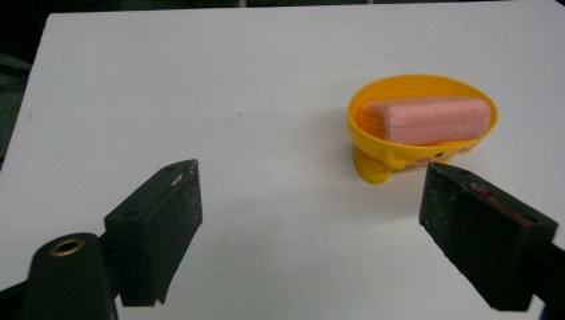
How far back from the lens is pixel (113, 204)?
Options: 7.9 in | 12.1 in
7.9 in
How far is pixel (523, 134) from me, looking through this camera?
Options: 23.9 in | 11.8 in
11.8 in
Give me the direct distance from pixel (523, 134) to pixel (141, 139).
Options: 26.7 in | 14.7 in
14.7 in
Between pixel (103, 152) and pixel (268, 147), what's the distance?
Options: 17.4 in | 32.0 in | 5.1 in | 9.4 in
5.1 in
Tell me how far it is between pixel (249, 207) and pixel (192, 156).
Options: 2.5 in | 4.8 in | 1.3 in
2.5 in
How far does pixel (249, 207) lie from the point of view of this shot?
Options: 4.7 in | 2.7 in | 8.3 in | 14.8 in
8.3 in
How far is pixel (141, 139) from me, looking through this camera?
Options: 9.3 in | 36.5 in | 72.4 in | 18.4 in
9.3 in
